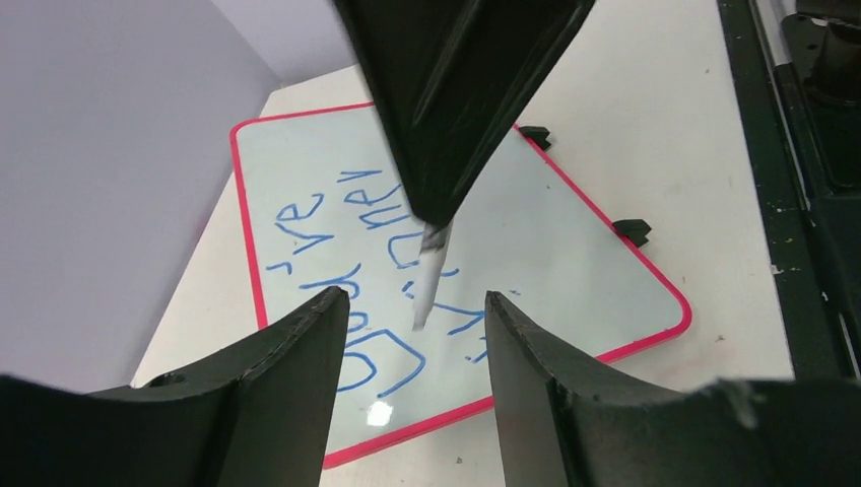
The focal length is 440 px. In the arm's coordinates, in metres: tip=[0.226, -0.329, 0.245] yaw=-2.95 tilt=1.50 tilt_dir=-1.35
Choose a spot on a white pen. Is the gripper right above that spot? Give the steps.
White pen: pixel (435, 237)
Spot straight below the gripper: (552, 435)
Error right in the image ≈ 0.009 m, after correcting for the viewing angle (in raw pixels, the point is left of the landing spot)
Error up in the image ≈ 0.021 m
Image right, in the arm's axes = (cos(yaw), sin(yaw)) = (cos(-2.95), sin(-2.95)) = (-0.982, -0.190)
Image up, in the arm's axes = (-sin(yaw), cos(yaw)) = (0.190, -0.982)
Move = error right · image right + error up · image up = 0.009 · (-0.982, -0.190) + 0.021 · (0.190, -0.982) = (-0.005, -0.022) m
Target = tip + move = (0.226, -0.329) + (-0.005, -0.022) = (0.221, -0.351) m
Length of the move = √((-0.005)² + (-0.022)²) = 0.023 m
Lined up (within 0.02 m)? 0.023 ≥ 0.02, so no
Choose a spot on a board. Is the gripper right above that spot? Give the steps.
Board: pixel (333, 230)
Spot straight below the gripper: (552, 435)
Error right in the image ≈ -0.118 m
Error up in the image ≈ 0.130 m
Image right, in the arm's axes = (cos(yaw), sin(yaw)) = (cos(-2.95), sin(-2.95)) = (-0.982, -0.190)
Image up, in the arm's axes = (-sin(yaw), cos(yaw)) = (0.190, -0.982)
Move = error right · image right + error up · image up = -0.118 · (-0.982, -0.190) + 0.130 · (0.190, -0.982) = (0.141, -0.105) m
Target = tip + move = (0.226, -0.329) + (0.141, -0.105) = (0.367, -0.434) m
Length of the move = √(0.141² + (-0.105)²) = 0.176 m
Lined up (within 0.02 m)? 0.176 ≥ 0.02, so no
